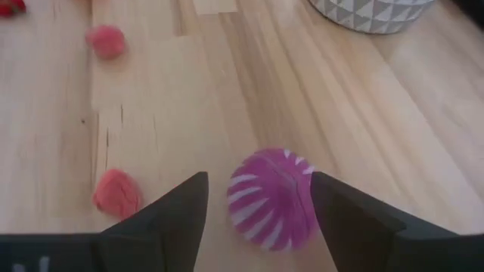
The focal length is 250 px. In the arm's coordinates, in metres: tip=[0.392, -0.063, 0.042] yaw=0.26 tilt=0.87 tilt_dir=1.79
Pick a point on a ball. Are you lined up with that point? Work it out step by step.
Ball: at (271, 208)
Where the gripper would land if lowered straight down: (258, 192)
Gap right in the image ≈ 0.006 m
Gap up in the image ≈ -0.008 m
Image right, in the arm's axes = (cos(yaw), sin(yaw)) = (cos(0.26), sin(0.26)) = (0.966, 0.257)
Image up, in the arm's axes = (-sin(yaw), cos(yaw)) = (-0.257, 0.966)
Move = gap right × image right + gap up × image up = 0.006 × (0.966, 0.257) + (-0.008) × (-0.257, 0.966) = (0.008, -0.006) m
New position = tip + move = (0.392, -0.063) + (0.008, -0.006) = (0.400, -0.069) m
Distance to move = √(0.008² + (-0.006)²) = 0.010 m
Lined up (within 0.02 m)? 0.010 < 0.02, so yes
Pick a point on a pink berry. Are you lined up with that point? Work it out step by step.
Pink berry: at (104, 37)
Where the gripper would land if lowered straight down: (258, 192)
Gap right in the image ≈ -0.117 m
Gap up in the image ≈ 0.125 m
Image right, in the arm's axes = (cos(yaw), sin(yaw)) = (cos(0.26), sin(0.26)) = (0.966, 0.257)
Image up, in the arm's axes = (-sin(yaw), cos(yaw)) = (-0.257, 0.966)
Move = gap right × image right + gap up × image up = -0.117 × (0.966, 0.257) + 0.125 × (-0.257, 0.966) = (-0.145, 0.091) m
New position = tip + move = (0.392, -0.063) + (-0.145, 0.091) = (0.247, 0.028) m
Distance to move = √((-0.145)² + 0.091²) = 0.171 m
Lined up (within 0.02 m)? 0.171 ≥ 0.02, so no
